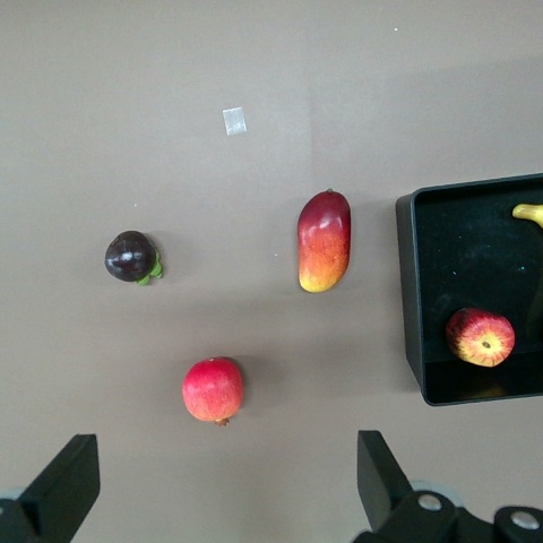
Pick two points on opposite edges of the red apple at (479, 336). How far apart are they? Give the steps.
Real span ≈ 6.4 cm
Edges: (471, 362), (488, 311)
Span in the image = √((488 − 471)² + (362 − 311)²) = 54 px
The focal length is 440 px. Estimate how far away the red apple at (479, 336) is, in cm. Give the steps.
Distance from the camera = focal length × real span ÷ span in the image = 440 × 6.4 ÷ 54 = 52.1 cm
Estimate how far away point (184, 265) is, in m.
0.57
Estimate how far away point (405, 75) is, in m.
0.52
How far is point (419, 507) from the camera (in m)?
0.10
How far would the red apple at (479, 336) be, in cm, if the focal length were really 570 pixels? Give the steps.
Distance from the camera = focal length × real span ÷ span in the image = 570 × 6.4 ÷ 54 = 67.6 cm
